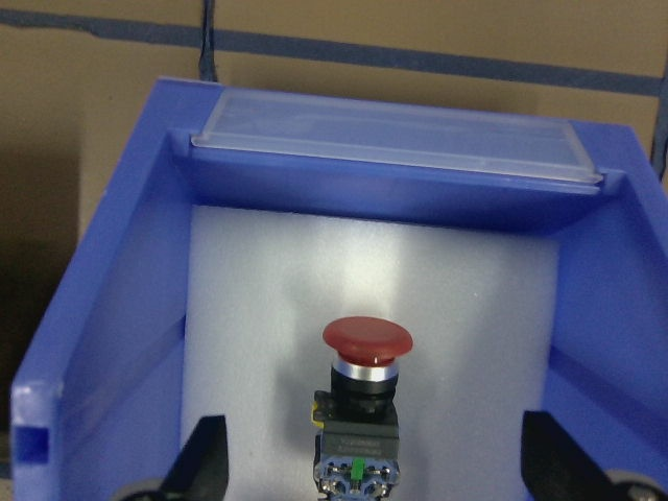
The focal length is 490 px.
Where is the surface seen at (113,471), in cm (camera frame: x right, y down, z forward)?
(-7.3, 7.2, 15.8)

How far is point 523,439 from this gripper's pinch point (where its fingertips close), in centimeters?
4.7

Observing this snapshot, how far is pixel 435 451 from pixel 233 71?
0.21 meters

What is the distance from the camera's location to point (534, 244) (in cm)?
22.8

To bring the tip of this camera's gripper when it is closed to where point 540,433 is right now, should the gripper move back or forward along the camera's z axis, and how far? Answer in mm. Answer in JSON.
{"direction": "back", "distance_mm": 28}

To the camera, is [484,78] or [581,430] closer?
[581,430]

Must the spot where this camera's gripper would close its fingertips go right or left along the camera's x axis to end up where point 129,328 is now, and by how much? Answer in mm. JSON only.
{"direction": "left", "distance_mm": 80}

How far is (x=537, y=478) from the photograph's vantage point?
0.14m

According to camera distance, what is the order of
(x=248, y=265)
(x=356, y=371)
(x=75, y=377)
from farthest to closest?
(x=248, y=265) > (x=356, y=371) > (x=75, y=377)

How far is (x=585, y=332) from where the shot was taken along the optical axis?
20.7cm

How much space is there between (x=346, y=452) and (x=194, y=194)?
0.414 feet

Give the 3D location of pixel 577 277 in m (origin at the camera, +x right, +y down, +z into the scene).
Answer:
(0.107, 0.012, 0.215)

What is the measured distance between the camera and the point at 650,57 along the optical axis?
0.25m

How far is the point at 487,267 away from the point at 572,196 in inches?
2.02

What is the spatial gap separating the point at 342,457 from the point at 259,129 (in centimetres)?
13.6

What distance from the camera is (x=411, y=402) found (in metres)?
0.23

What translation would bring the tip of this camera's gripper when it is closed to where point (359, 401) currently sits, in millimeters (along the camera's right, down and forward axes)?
(-2, 5, 42)

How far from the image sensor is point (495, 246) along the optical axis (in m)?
0.23

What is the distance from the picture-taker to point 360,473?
0.658ft

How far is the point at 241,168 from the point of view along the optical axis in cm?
18.9

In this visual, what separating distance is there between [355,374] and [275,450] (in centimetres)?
7.1

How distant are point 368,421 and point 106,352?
10.8cm

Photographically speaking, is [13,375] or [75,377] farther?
[13,375]

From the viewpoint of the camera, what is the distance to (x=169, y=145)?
0.591 ft

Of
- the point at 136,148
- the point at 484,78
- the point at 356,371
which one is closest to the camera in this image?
the point at 136,148

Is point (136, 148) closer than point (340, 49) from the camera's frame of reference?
Yes

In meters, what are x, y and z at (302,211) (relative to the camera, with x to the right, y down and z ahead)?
(-0.016, -0.018, 0.224)
